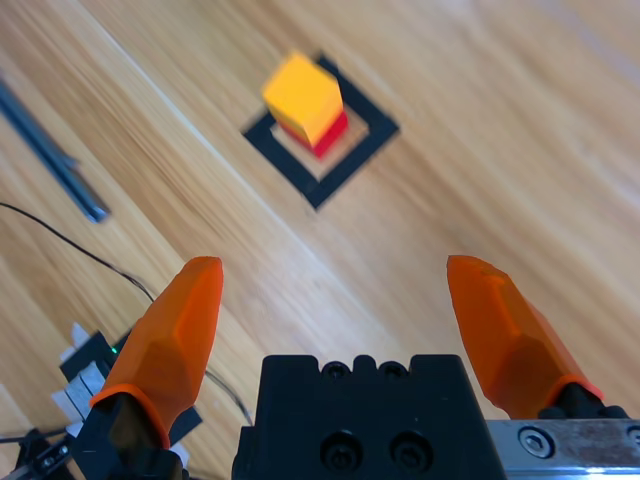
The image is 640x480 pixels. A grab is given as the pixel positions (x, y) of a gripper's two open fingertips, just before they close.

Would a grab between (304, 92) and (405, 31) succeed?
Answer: No

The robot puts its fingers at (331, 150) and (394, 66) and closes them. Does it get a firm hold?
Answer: No

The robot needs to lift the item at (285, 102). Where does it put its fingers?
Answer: [[277, 148], [340, 67]]

